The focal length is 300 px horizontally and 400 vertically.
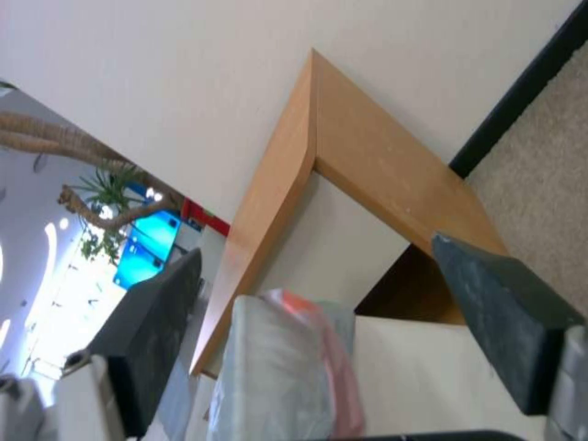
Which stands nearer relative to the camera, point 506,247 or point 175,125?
point 506,247

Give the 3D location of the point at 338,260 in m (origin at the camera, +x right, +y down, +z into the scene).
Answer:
(0.062, 0.042, 0.419)

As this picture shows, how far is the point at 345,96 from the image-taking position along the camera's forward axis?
54.3cm

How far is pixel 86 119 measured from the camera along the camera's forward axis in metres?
0.742

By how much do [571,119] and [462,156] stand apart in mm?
202

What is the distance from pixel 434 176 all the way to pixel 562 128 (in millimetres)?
257

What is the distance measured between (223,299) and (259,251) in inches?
6.18

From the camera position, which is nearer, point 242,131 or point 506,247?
point 506,247

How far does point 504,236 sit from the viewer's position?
1.948 ft

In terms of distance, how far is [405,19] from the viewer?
620mm

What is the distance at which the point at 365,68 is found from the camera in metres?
0.664

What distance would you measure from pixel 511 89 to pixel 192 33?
711 millimetres

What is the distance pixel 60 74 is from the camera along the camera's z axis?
69.3 centimetres

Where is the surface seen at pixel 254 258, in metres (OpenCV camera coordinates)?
(-0.051, 0.038, 0.388)

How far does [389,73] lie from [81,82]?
715mm

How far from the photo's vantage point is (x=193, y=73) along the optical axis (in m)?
0.678

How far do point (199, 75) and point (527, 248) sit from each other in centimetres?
72.0

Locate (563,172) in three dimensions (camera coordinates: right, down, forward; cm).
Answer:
(49.2, -6.4, 53.9)

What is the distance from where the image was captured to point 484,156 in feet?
2.352

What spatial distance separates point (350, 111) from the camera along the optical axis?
1.667 feet

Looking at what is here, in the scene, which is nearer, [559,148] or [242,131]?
[559,148]
